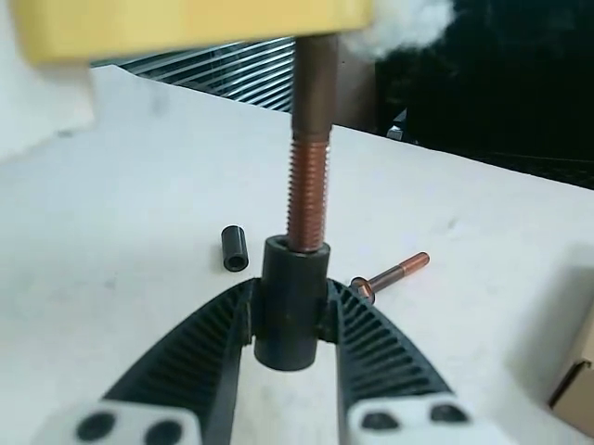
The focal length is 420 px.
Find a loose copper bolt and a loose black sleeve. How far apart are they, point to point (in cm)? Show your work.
Loose copper bolt: at (393, 274), depth ≈ 29.2 cm
Loose black sleeve: at (235, 248), depth ≈ 30.8 cm
Offset in the image plane ≈ 11.5 cm
Depth offset = 30.8 - 29.2 = 1.6 cm
Straight-line distance = √(offset in the image plane² + depth offset²) = √(11.5² + 1.6²) = 11.6 cm
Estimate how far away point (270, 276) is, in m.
0.124
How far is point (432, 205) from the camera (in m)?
0.389
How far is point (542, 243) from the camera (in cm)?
34.2
